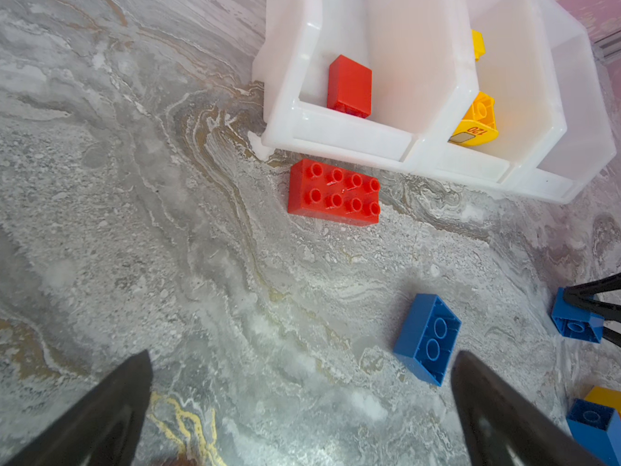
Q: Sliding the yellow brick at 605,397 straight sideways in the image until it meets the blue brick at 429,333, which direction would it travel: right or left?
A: left
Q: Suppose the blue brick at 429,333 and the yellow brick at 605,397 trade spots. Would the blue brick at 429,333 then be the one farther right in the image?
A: yes
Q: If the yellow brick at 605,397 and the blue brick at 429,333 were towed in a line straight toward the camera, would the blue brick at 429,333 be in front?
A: yes
